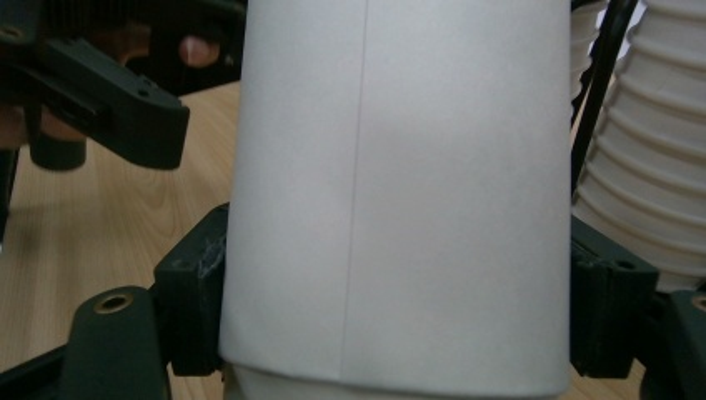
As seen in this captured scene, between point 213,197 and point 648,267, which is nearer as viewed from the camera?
point 648,267

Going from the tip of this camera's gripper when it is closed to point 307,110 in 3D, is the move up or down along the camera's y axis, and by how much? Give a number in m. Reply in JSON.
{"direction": "up", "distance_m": 0.021}

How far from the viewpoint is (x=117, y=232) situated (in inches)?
9.87

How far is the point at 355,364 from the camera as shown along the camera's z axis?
5.5 centimetres

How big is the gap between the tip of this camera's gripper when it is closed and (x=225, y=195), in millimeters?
195

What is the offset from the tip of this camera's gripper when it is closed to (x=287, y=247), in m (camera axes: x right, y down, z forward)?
(-0.020, 0.001, -0.053)

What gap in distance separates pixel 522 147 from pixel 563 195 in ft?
0.044

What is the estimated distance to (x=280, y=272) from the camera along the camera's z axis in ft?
0.197

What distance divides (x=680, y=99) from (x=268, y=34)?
0.492 feet

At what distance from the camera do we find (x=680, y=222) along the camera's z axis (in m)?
0.148

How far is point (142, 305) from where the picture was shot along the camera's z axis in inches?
2.37

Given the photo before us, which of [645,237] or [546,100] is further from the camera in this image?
[645,237]

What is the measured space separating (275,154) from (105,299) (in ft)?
0.127

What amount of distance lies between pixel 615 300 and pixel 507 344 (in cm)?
2.6

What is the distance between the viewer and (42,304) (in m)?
0.206

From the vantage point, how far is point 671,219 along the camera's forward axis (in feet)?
0.487

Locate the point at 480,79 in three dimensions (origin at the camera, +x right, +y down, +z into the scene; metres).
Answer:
(0.020, -0.019, 0.056)

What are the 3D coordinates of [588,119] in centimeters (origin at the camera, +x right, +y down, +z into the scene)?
(10.8, -3.7, 16.4)

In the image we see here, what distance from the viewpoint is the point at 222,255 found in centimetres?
7.2

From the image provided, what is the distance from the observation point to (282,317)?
2.34 inches

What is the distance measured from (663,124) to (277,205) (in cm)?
15.7

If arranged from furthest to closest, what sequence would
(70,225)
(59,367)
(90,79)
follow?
(70,225) > (90,79) > (59,367)

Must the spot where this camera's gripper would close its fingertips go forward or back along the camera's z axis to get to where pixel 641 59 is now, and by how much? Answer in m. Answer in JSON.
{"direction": "forward", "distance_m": 0.029}

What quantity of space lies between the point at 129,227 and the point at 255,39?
24.0 centimetres

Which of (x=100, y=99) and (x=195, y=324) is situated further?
(x=100, y=99)

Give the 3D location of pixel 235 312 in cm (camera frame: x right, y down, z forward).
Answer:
(-2.1, 2.0, 6.5)

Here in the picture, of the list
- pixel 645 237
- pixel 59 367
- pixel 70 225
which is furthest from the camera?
pixel 70 225
